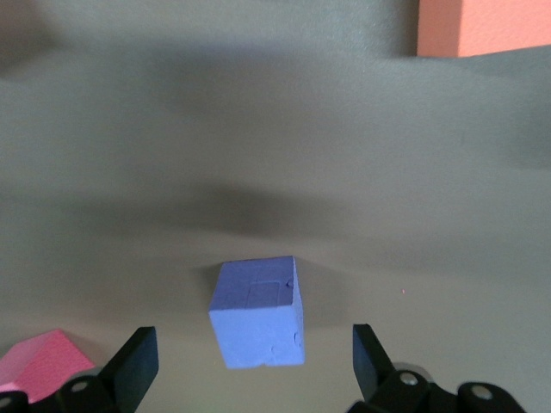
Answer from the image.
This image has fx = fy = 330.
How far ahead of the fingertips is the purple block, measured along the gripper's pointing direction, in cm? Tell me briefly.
About 5.8cm, forward only.
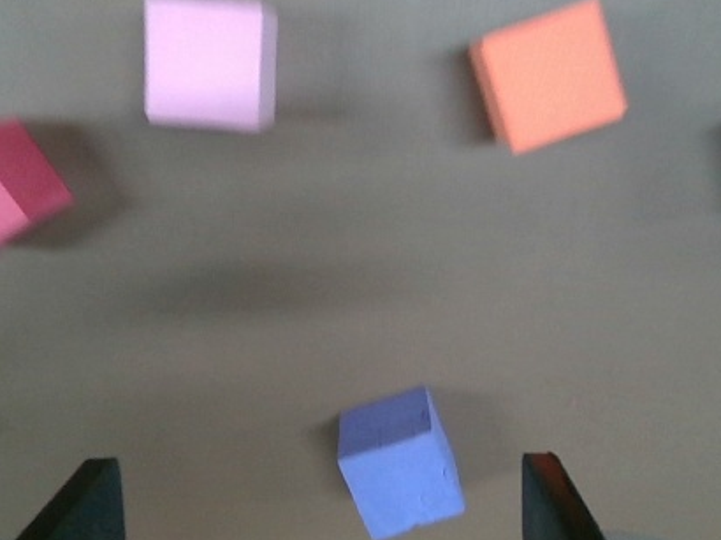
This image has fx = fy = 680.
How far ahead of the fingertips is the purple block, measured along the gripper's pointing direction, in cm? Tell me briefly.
About 19.5cm, forward only.
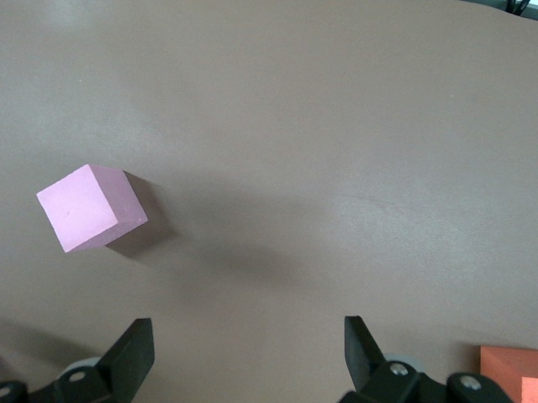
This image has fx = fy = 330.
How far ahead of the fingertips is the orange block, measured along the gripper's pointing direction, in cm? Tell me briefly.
About 9.2cm, forward only.
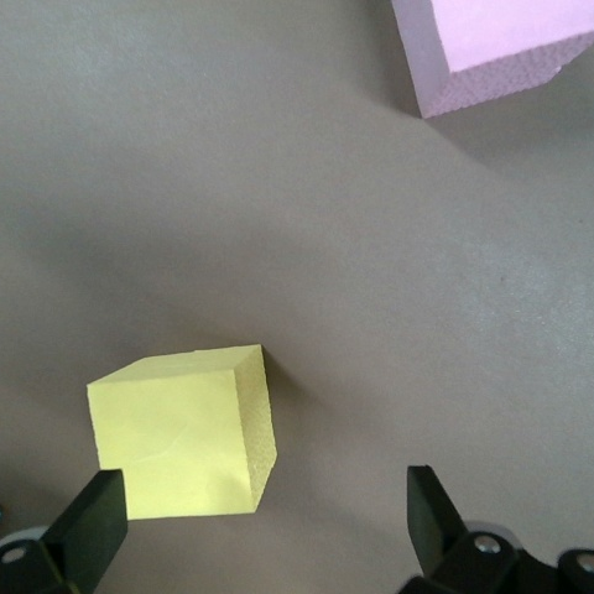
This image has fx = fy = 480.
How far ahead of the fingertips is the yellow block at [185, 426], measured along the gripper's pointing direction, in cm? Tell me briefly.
About 3.2cm, forward only.
